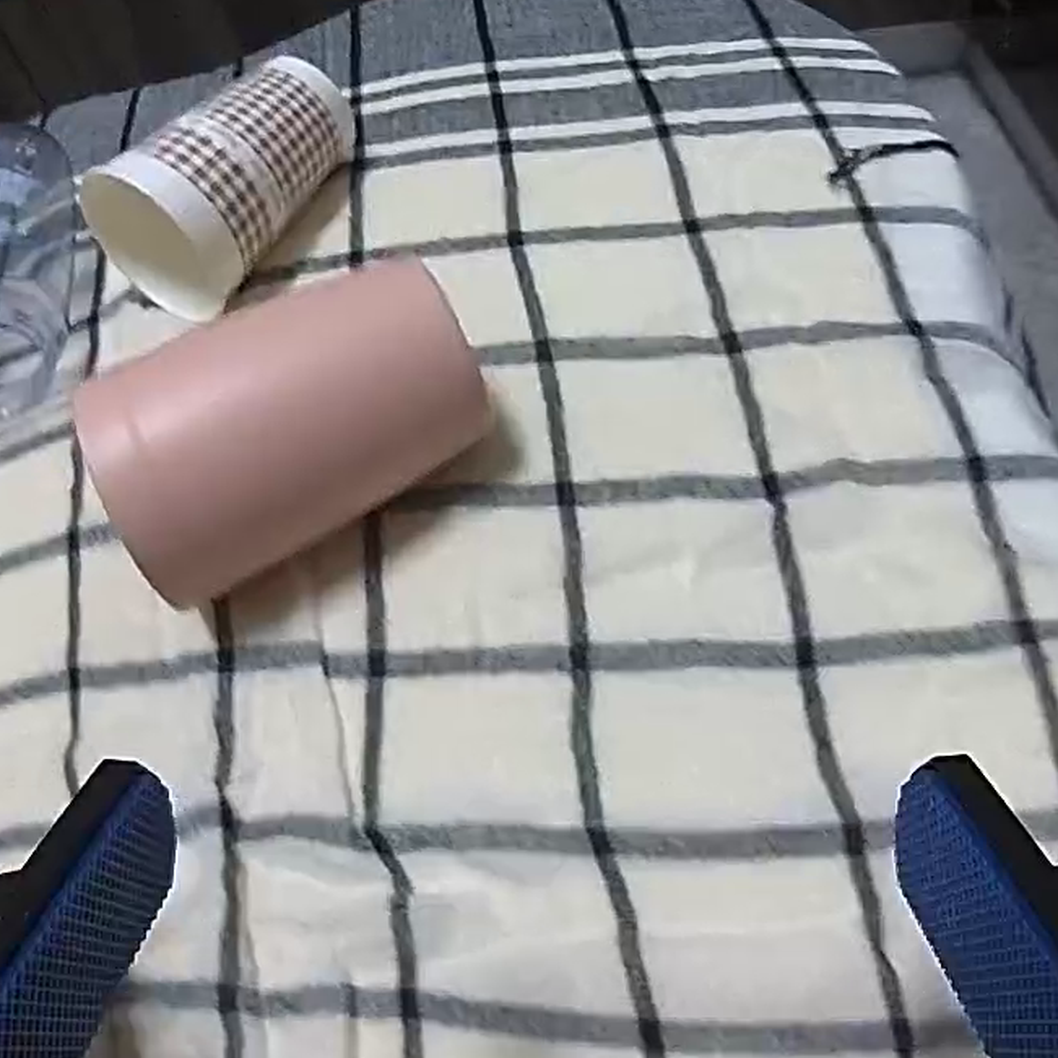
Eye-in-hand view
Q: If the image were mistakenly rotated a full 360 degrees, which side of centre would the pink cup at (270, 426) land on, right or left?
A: Left
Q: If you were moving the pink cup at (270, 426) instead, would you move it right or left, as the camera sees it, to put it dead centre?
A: Right
